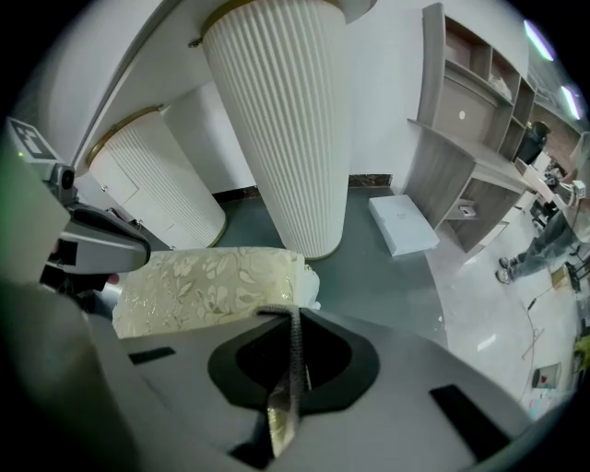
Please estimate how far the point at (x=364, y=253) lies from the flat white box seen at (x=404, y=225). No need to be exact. 24 cm
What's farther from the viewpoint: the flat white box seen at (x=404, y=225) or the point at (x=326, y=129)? the flat white box seen at (x=404, y=225)
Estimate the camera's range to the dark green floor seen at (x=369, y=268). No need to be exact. 53 cm
